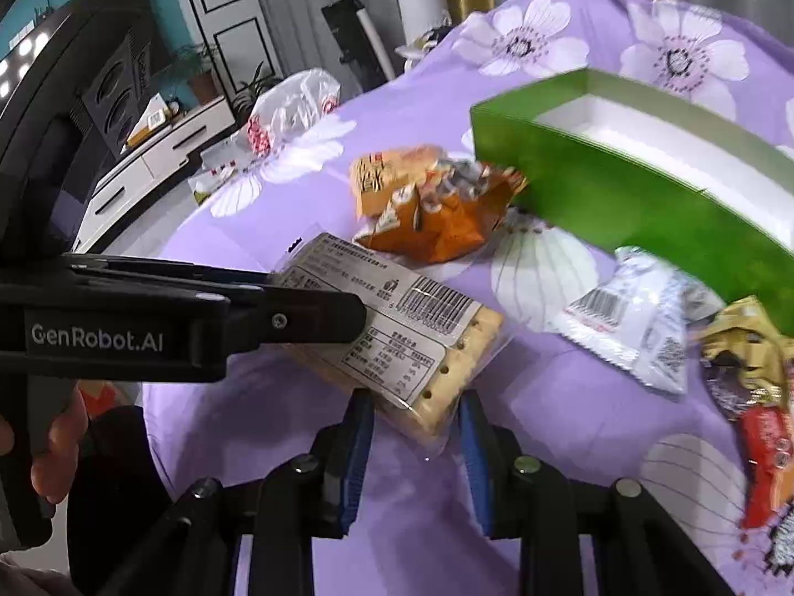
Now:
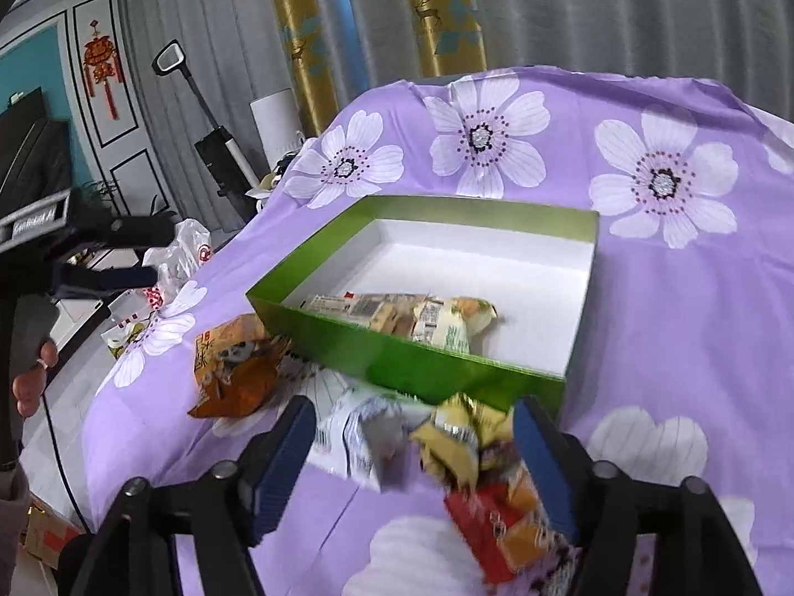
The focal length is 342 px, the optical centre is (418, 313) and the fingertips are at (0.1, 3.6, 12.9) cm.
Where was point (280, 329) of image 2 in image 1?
[515, 160]
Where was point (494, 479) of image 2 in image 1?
[785, 403]
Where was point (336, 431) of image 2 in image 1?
[637, 301]
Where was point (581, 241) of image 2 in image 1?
[791, 195]
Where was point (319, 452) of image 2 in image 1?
[592, 327]
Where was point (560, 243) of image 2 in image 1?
[774, 188]
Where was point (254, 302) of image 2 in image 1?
[480, 119]
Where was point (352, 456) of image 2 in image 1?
[656, 341]
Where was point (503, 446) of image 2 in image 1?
out of view
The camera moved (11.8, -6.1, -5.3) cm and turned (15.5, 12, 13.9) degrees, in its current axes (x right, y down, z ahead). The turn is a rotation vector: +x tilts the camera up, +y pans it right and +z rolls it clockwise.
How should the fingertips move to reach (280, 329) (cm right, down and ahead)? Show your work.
Match in image 1: (515, 160)
Lens distortion: too large to triangulate
Depth by eye ~ 28.5 cm
Right of the camera ~ -12.2 cm
Down from the camera ~ 1.5 cm
From the fingertips = (right, down, depth) - fingertips = (-12.2, 1.5, 28.5) - (0.1, 3.6, 12.9) = (-12.3, -2.1, 15.6) cm
Is that point where the fingertips would close? no
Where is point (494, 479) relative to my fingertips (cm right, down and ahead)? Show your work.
Match in image 1: (785, 403)
Lens distortion: too large to triangulate
Depth by eye ~ 16.8 cm
Right of the camera ~ 4.2 cm
Down from the camera ~ 9.1 cm
From the fingertips = (right, down, depth) - fingertips = (4.2, 9.1, 16.8) - (0.1, 3.6, 12.9) = (4.1, 5.5, 3.9) cm
Is that point where the fingertips would close? no
